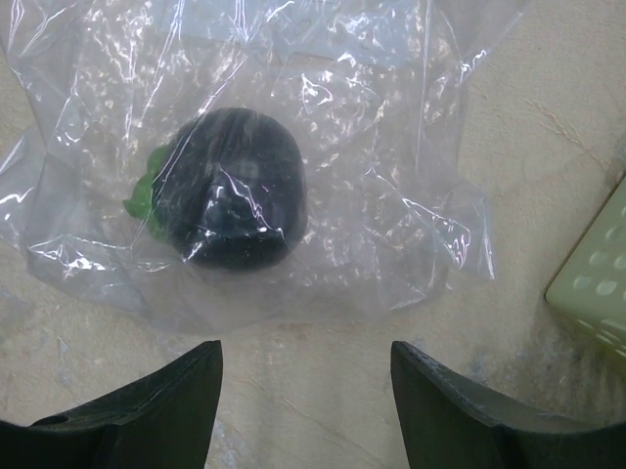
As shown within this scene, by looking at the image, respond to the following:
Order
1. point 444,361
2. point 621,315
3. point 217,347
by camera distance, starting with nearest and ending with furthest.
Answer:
point 217,347, point 621,315, point 444,361

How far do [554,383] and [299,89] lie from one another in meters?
0.217

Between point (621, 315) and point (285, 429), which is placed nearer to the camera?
point (621, 315)

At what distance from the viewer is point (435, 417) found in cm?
9.4

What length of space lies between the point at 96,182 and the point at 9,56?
0.066m

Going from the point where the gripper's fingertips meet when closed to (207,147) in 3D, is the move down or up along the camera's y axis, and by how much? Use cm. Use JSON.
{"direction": "up", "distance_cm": 7.0}

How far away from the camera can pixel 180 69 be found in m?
0.199

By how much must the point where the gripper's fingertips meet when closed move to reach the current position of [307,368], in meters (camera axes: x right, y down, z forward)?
(0.000, 0.032, 0.073)

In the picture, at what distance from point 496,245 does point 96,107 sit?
21.2 cm

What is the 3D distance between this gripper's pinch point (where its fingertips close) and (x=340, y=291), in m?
0.072

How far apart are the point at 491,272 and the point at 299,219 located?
0.123 meters

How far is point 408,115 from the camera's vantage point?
21.6 cm

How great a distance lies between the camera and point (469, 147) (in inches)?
8.77

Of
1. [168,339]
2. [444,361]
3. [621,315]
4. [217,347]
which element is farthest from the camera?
[444,361]

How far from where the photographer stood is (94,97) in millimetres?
195

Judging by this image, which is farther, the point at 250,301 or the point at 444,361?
the point at 444,361

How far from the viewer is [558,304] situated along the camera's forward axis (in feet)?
0.725

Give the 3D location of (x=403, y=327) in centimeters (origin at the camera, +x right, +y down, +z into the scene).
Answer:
(4.8, 5.0, 22.4)

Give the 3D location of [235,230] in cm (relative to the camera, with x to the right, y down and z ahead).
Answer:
(-2.8, -0.2, 15.5)

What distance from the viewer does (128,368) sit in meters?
0.207

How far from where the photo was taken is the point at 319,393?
0.727 ft

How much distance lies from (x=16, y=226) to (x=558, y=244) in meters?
0.278

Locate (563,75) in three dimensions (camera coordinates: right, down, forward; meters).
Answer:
(0.135, -0.085, 0.227)

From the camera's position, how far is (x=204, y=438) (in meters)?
0.119

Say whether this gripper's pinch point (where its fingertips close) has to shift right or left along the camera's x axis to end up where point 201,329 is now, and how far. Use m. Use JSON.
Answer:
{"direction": "left", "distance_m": 0.053}

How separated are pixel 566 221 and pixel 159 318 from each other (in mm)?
223

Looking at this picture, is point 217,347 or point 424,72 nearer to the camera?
point 217,347
